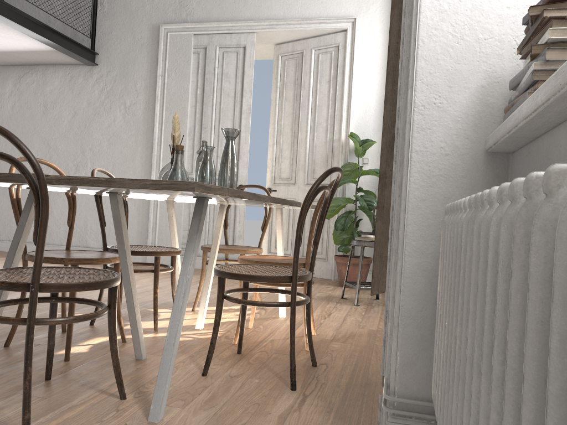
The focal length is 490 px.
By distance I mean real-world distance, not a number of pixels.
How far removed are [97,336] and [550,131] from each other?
7.68 ft

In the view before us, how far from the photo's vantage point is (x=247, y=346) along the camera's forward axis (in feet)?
8.43

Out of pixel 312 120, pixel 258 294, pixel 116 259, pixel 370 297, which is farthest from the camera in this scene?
pixel 312 120

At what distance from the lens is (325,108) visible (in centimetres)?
567

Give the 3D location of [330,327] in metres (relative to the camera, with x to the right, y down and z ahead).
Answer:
(0.30, 0.71, 3.14)

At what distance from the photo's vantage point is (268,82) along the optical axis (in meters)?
45.2

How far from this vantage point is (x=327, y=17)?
554cm

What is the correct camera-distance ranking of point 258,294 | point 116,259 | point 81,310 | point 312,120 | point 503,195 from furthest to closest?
point 312,120 → point 258,294 → point 81,310 → point 116,259 → point 503,195

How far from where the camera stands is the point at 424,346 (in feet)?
4.62

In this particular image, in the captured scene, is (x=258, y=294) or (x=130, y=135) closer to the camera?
(x=258, y=294)

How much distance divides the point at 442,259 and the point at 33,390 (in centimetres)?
154

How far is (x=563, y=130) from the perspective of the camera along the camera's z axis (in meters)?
0.93

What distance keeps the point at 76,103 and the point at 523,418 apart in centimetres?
674

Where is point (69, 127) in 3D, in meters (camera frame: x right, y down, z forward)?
(-2.75, -1.15, 6.30)

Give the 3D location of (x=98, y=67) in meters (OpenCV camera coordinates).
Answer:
(-2.34, -1.89, 6.21)

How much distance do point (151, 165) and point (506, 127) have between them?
212 inches

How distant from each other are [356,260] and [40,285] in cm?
370

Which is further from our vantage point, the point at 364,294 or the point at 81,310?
the point at 364,294

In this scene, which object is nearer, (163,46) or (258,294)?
(258,294)

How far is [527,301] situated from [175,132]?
2364 mm

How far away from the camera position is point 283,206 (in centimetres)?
296

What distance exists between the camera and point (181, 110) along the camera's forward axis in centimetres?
595

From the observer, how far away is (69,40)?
18.8ft
